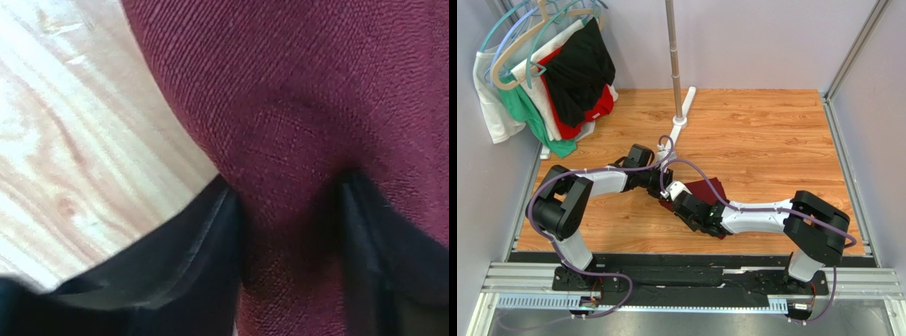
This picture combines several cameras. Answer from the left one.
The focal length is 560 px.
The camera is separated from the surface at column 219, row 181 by 13.5 cm.
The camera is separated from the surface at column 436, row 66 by 14.6 cm.
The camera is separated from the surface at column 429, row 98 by 14.6 cm.
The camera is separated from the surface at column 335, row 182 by 13.9 cm.
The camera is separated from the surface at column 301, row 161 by 13.5 cm.
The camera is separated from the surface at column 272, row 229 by 13.8 cm.
